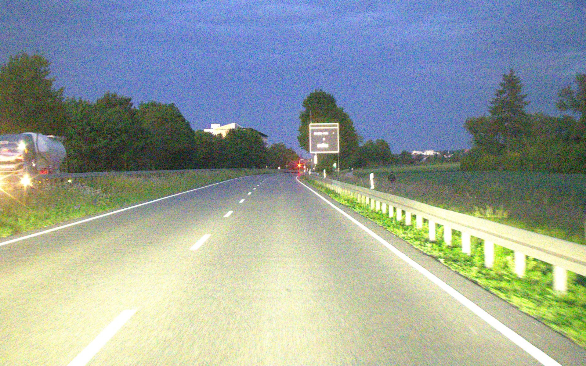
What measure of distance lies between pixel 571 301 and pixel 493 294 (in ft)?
3.75

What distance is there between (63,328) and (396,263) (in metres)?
7.60

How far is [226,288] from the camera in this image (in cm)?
1297

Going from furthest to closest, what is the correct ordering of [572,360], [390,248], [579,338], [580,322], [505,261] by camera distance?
1. [390,248]
2. [505,261]
3. [580,322]
4. [579,338]
5. [572,360]

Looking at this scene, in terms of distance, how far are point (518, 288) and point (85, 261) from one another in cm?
687

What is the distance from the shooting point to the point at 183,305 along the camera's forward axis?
1153 centimetres

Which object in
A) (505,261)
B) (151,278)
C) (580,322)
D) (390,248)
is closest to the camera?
(580,322)

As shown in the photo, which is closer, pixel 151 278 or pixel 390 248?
pixel 151 278

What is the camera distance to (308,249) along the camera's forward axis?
19044 millimetres

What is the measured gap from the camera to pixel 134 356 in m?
8.40

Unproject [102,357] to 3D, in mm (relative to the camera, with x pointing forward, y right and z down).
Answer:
(8326, -1504, 1410)

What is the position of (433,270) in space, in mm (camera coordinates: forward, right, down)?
(15175, 2073, 1319)

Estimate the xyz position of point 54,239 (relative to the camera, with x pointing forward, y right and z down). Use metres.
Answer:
(20.88, -4.73, 1.20)

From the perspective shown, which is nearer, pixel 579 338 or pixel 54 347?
pixel 54 347

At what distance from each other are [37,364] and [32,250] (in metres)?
10.7

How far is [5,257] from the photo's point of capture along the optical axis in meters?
16.8

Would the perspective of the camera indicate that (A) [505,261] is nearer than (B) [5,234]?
Yes

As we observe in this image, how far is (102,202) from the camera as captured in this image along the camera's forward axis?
32.6 metres

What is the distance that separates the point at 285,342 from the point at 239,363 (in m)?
1.09

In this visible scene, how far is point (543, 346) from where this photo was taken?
29.1 feet

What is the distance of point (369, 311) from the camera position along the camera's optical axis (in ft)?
36.3

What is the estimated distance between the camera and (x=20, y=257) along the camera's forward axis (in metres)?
16.8

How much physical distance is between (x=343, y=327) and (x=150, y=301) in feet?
9.09
